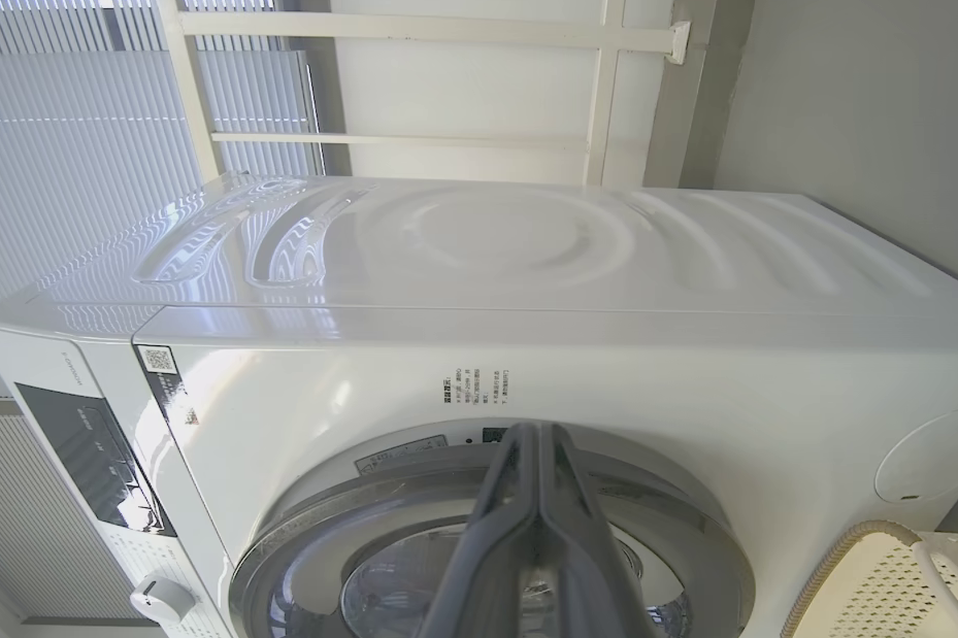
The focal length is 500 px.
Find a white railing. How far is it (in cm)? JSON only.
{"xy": [186, 24], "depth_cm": 81.3}
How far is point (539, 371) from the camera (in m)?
0.340
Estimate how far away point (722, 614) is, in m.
0.429
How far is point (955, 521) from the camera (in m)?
0.452
